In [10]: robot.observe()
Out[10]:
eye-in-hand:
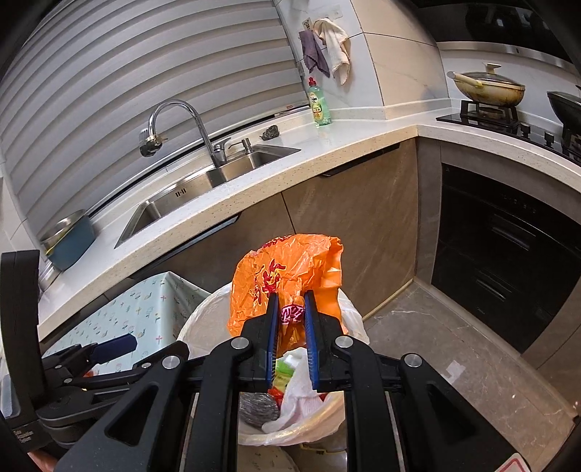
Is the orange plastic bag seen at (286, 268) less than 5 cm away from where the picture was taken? no
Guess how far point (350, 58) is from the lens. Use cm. about 61.5 cm
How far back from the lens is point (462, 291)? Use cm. about 73.1 cm
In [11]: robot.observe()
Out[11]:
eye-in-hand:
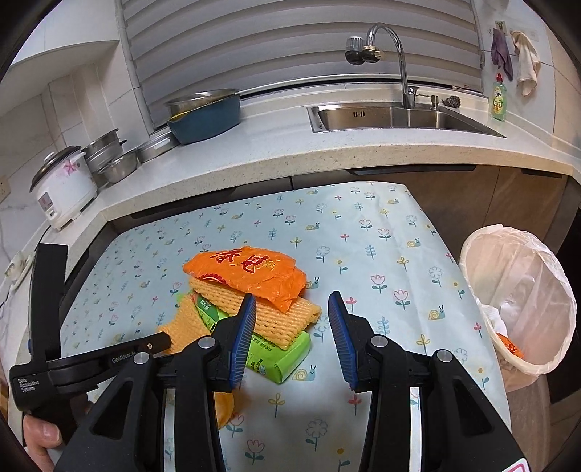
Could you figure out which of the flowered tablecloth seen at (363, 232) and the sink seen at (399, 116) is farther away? the sink
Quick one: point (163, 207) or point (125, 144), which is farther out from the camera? point (125, 144)
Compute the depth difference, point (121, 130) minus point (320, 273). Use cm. about 54.0 cm
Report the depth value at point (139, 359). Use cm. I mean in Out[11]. about 6.2 cm
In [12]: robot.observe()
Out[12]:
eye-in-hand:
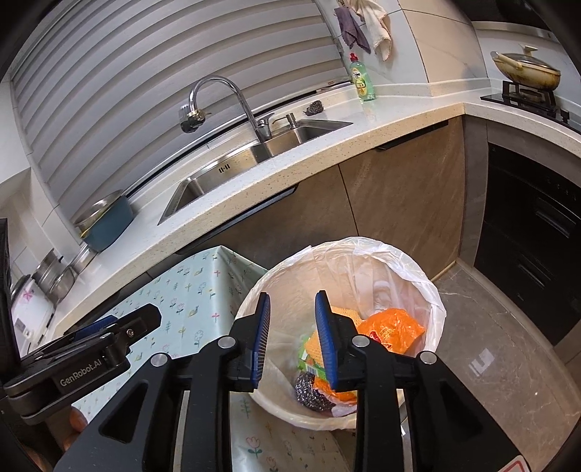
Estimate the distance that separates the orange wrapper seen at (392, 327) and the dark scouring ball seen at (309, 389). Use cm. about 15.6 cm
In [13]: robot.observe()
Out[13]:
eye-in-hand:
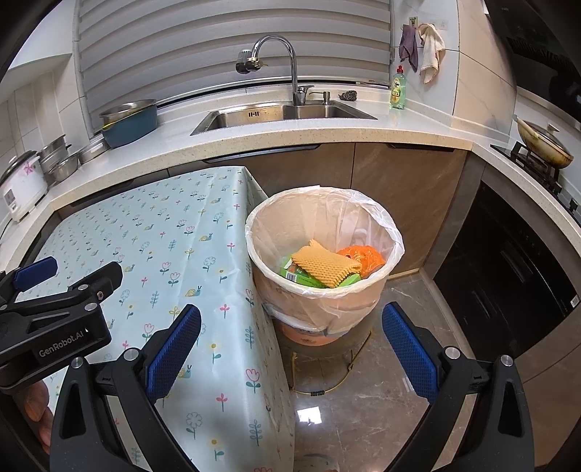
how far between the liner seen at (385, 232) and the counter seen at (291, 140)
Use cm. about 32.0 cm
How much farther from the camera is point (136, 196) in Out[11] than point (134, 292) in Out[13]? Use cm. 16.4 cm
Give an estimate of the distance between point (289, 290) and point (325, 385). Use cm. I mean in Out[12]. about 16.1 cm
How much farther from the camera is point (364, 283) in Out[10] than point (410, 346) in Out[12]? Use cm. 59.8 cm
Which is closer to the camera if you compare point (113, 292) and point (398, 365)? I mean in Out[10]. point (398, 365)
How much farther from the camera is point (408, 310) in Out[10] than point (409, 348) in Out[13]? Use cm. 85.0 cm
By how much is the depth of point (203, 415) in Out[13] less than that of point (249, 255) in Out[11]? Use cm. 8.0 cm
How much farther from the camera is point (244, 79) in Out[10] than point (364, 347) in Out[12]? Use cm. 75.3 cm
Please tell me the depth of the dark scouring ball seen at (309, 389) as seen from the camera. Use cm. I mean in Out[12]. about 28.3 cm
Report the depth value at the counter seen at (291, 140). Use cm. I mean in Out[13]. about 50.9 cm
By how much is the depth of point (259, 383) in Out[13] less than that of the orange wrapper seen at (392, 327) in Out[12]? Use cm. 5.8 cm
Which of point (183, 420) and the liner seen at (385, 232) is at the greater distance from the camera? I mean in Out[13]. the liner seen at (385, 232)
